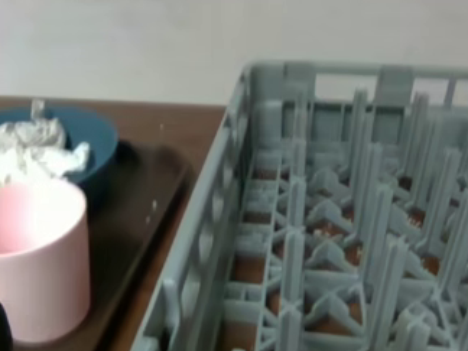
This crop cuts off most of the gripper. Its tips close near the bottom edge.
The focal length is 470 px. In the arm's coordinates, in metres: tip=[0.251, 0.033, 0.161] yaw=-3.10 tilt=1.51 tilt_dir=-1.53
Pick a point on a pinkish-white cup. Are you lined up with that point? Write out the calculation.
Pinkish-white cup: pixel (19, 228)
Where the gripper would land if it went straight down: below the image
Offset right in the image ≈ -0.143 m
Offset up in the image ≈ 0.182 m
Image right, in the arm's axes = (cos(yaw), sin(yaw)) = (cos(-3.10), sin(-3.10)) = (-0.999, -0.042)
Image up, in the arm's axes = (-sin(yaw), cos(yaw)) = (0.042, -0.999)
Move = offset right × image right + offset up × image up = -0.143 × (-0.999, -0.042) + 0.182 × (0.042, -0.999) = (0.151, -0.176) m
Target = tip + move = (0.251, 0.033) + (0.151, -0.176) = (0.402, -0.143) m
Distance to move = √(0.151² + (-0.176)²) = 0.232 m
Lined up (within 0.02 m)? 0.232 ≥ 0.02, so no
